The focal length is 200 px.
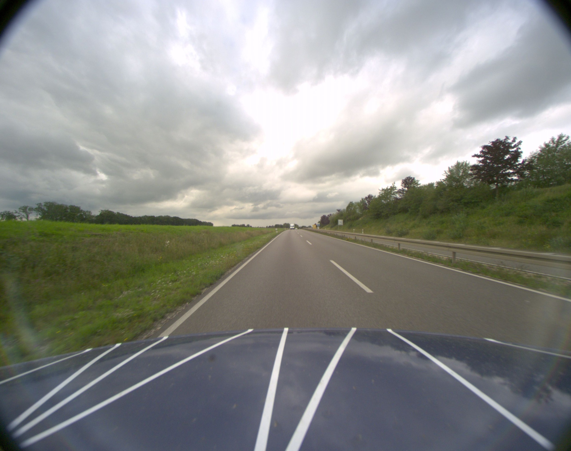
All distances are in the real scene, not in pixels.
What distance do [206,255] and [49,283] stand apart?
23.3 feet

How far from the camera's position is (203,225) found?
2249 cm

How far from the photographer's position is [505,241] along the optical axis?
59.8 feet

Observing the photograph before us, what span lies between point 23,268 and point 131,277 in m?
2.36

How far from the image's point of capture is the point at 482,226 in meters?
21.7

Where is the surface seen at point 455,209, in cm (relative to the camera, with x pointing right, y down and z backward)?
(2415, -255, -2877)

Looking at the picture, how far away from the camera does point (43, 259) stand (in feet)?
17.2

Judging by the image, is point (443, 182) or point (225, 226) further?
point (443, 182)

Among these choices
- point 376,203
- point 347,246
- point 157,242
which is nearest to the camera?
point 157,242

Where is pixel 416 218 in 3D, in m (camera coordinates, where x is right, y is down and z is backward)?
(24.61, -1.81, -38.08)

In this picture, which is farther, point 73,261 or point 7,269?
point 73,261

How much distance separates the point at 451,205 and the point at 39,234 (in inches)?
1555

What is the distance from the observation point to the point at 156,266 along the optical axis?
27.0 feet

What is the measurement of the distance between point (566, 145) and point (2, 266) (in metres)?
51.2

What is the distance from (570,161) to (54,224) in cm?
4605

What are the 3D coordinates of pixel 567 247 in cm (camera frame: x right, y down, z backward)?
(1957, 135, -1395)

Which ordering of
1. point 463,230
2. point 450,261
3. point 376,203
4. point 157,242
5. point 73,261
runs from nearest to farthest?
point 73,261
point 450,261
point 157,242
point 463,230
point 376,203

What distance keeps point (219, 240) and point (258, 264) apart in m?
9.81

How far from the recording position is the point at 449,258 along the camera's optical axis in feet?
31.5

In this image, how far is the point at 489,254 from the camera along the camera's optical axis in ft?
20.3

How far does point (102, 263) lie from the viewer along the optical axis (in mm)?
6855

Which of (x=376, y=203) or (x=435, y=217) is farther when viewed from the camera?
(x=376, y=203)

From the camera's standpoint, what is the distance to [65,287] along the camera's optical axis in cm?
524
